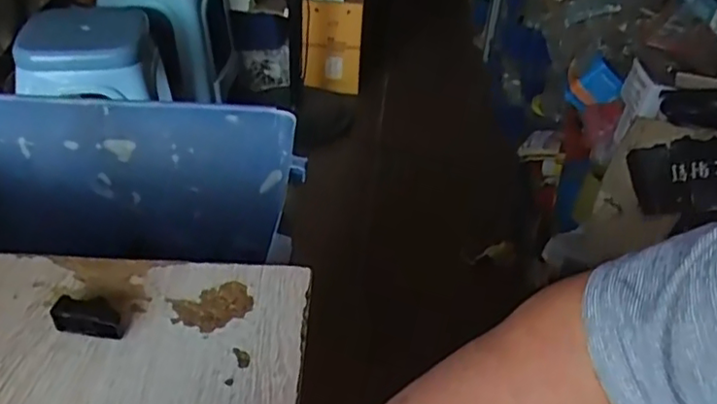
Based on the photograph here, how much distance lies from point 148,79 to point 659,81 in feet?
3.470

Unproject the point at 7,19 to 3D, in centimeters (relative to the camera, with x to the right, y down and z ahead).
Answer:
(-106.8, -55.4, 189.3)

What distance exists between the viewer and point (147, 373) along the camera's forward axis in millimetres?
420

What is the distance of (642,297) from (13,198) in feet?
2.753

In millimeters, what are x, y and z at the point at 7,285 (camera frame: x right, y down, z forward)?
(-265, 63, 469)

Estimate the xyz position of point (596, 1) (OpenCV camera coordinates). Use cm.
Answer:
(51.4, -43.4, 134.7)

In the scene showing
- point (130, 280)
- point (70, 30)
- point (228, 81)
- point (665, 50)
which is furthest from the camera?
point (228, 81)

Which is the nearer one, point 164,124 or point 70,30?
point 164,124

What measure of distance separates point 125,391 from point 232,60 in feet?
5.304

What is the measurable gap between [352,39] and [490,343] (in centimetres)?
182.9

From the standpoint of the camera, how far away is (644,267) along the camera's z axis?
0.301 meters

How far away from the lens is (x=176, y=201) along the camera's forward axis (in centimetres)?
86.1

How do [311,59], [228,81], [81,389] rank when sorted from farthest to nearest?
[311,59]
[228,81]
[81,389]

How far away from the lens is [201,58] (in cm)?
174.8

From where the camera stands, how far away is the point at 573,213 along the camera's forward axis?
1.376m

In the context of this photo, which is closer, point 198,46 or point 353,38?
point 198,46

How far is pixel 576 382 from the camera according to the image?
29.5 centimetres

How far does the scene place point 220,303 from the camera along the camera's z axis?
1.533 ft

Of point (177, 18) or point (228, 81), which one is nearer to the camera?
point (177, 18)

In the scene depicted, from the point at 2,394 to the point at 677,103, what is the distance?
923 millimetres

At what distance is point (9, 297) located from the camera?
460 mm

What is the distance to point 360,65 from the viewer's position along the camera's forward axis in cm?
213.2

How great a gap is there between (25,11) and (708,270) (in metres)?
2.284
